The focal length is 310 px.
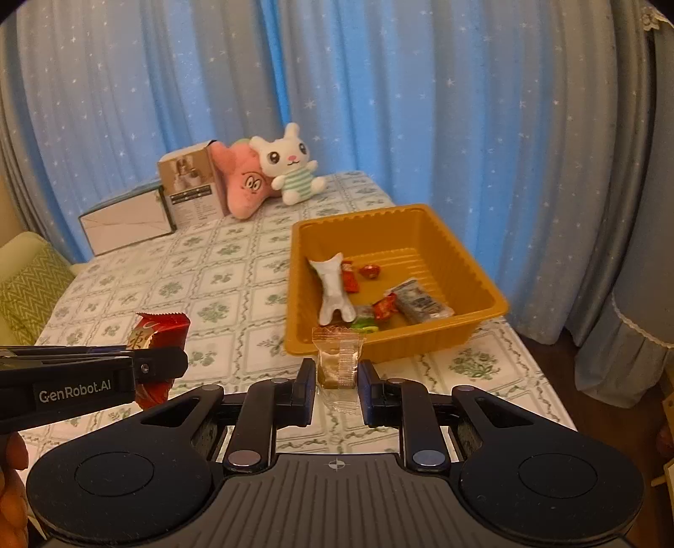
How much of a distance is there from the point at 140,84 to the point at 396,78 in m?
0.833

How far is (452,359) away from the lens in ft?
1.020

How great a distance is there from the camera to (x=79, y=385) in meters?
0.073

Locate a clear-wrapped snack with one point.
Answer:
[337,358]

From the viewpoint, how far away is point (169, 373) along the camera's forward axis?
0.466 ft

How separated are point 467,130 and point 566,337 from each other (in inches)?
40.72

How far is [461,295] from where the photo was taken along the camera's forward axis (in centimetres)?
34.5

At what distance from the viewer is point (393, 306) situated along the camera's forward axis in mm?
371

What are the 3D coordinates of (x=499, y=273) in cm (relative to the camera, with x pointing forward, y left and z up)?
(113.1, -64.6, 7.2)

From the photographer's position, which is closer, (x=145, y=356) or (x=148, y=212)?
(x=145, y=356)

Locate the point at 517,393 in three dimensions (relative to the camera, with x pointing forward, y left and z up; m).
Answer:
(0.262, -0.179, -0.099)

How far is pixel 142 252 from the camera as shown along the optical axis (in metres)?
0.642

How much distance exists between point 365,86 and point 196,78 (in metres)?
0.519

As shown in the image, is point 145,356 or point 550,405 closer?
point 145,356

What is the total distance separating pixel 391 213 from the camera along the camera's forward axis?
471mm

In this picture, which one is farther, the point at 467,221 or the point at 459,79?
the point at 467,221

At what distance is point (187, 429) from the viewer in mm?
64

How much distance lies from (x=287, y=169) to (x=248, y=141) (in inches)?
5.99

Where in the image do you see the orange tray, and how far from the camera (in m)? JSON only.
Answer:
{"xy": [464, 261], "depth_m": 0.341}
